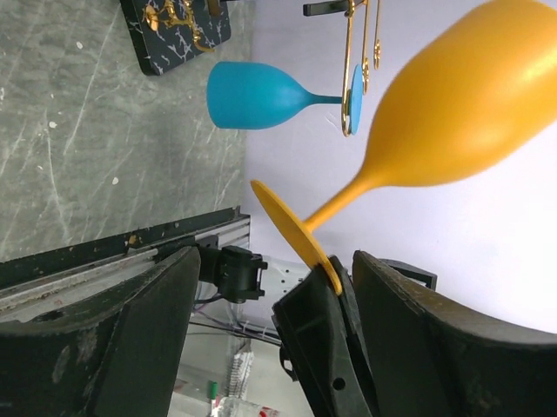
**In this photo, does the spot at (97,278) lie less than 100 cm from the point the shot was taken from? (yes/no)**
yes

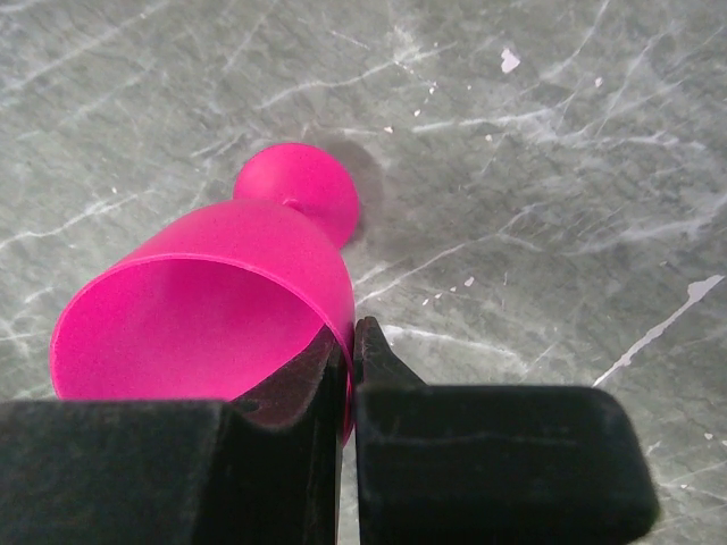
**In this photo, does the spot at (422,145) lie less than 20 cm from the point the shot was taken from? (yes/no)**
no

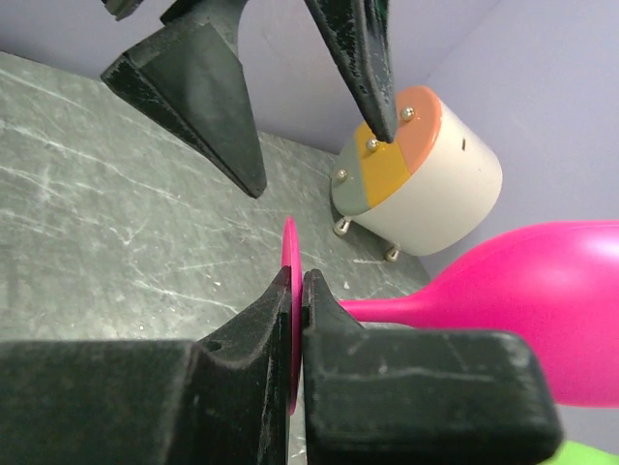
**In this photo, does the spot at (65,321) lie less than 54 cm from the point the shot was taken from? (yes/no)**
yes

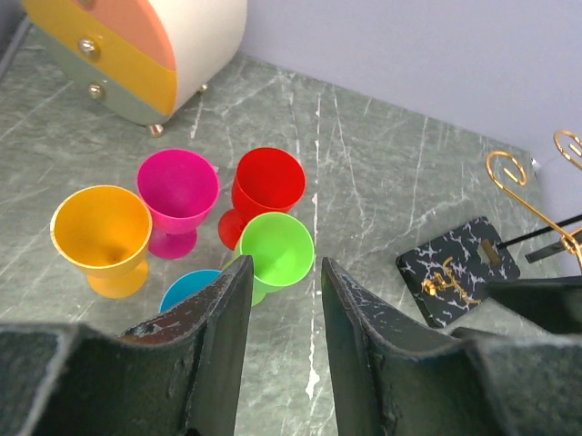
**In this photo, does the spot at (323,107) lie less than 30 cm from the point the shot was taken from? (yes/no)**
no

